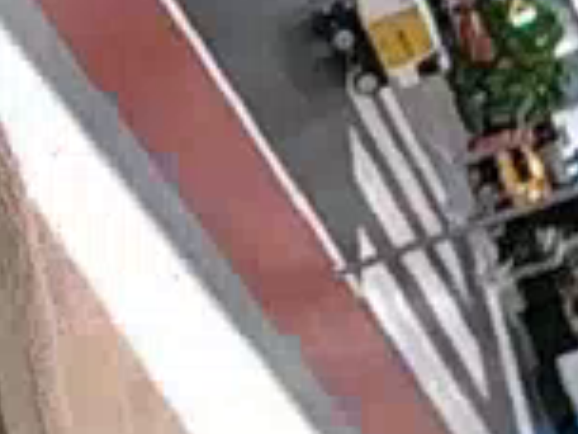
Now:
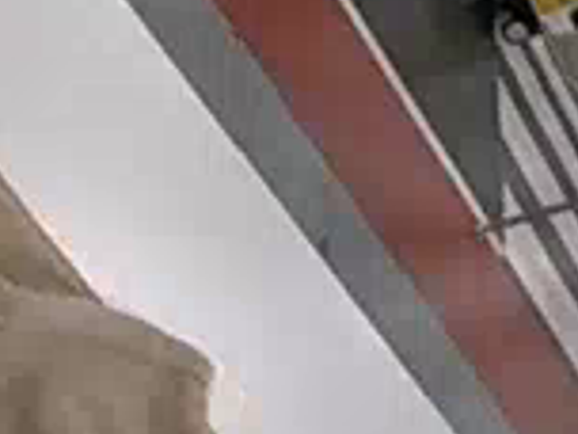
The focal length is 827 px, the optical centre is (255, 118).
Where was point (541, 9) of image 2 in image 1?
[390, 63]
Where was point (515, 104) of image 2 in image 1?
[367, 153]
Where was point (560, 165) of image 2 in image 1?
[411, 208]
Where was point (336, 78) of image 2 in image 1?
[196, 126]
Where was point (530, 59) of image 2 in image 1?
[380, 109]
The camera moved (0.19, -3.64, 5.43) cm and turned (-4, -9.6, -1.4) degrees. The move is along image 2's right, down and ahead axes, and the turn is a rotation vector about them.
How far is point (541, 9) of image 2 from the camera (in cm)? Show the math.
In image 1: (390, 63)
Lens distortion: small
Corrected for the turn = (390, 63) rotated by (4, 9.6, 1.4) degrees = (541, 6)
Shift in y = 6 - 9 = -3 px, too small to triangulate
Estimated depth ~ 526.3 cm
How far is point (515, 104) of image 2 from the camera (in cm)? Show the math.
In image 1: (367, 153)
Lens distortion: small
Corrected for the turn = (367, 153) rotated by (4, 9.6, 1.4) degrees = (512, 100)
Shift in y = 100 - 104 = -4 px, too small to triangulate
Estimated depth ~ 511.2 cm
